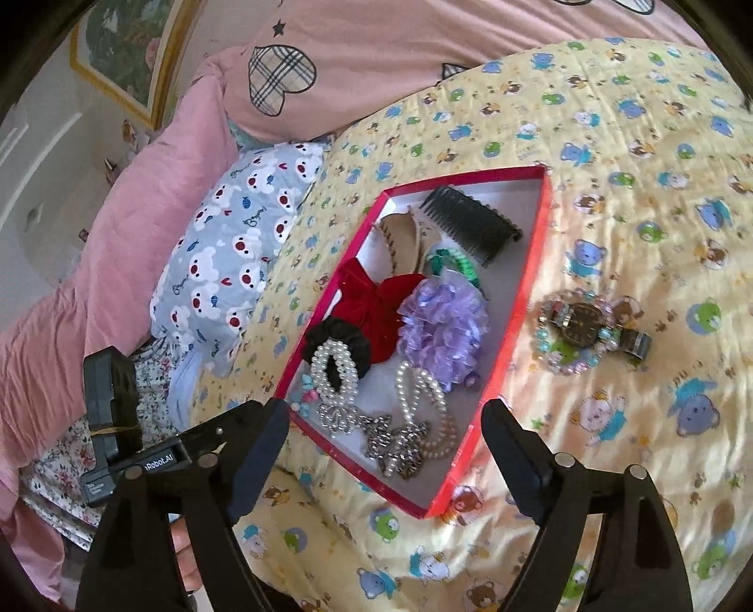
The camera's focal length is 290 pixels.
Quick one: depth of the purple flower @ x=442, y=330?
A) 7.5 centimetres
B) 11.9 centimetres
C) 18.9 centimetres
C
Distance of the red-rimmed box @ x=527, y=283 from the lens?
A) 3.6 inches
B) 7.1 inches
B
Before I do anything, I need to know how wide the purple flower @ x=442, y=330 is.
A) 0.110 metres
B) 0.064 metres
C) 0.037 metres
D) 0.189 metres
B
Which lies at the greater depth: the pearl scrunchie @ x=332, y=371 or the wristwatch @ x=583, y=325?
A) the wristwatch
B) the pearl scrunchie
B
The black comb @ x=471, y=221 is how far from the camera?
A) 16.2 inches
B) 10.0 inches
B
